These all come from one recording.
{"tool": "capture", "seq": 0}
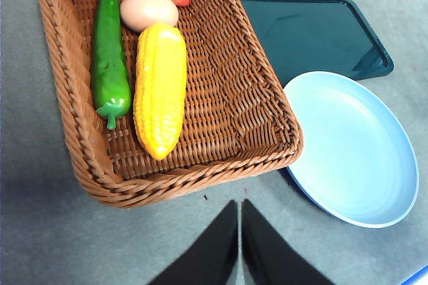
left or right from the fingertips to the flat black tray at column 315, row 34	Right
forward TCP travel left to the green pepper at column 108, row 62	20 centimeters
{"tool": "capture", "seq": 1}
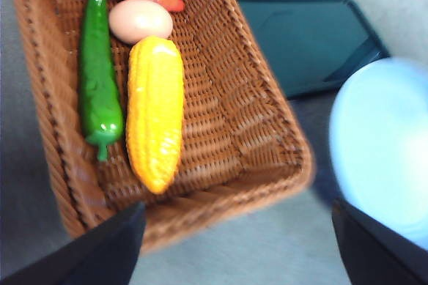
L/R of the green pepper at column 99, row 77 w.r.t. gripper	Left
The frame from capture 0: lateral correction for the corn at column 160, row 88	Left
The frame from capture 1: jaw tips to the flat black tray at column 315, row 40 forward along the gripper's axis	39 centimeters
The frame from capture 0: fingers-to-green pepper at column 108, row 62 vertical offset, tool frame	2 centimeters up
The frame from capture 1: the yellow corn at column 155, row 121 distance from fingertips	16 centimeters
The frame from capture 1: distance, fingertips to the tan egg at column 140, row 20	25 centimeters
